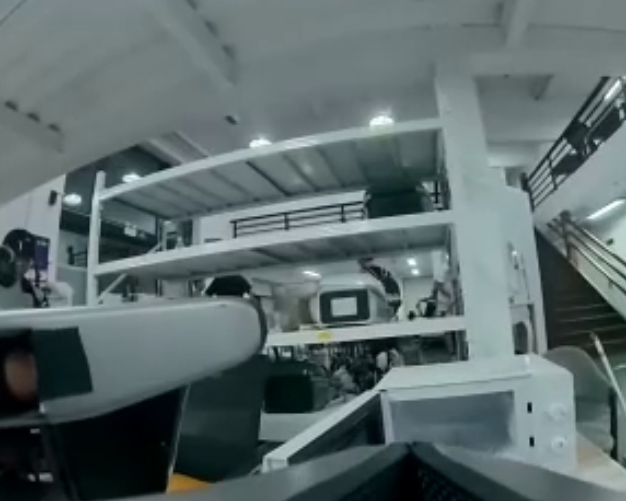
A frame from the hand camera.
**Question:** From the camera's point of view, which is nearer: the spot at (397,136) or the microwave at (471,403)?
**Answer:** The microwave at (471,403) is closest.

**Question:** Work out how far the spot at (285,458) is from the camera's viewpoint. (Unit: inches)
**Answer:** Around 14.4 inches.

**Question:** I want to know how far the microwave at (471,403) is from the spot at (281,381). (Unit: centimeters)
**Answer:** My estimate is 96.8 centimeters.

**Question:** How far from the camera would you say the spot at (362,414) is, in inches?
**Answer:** The depth is 22.2 inches.

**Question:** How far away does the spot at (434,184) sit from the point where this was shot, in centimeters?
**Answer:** About 188.7 centimeters from the camera.

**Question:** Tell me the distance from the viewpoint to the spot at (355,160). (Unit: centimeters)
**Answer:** The depth is 166.7 centimeters.

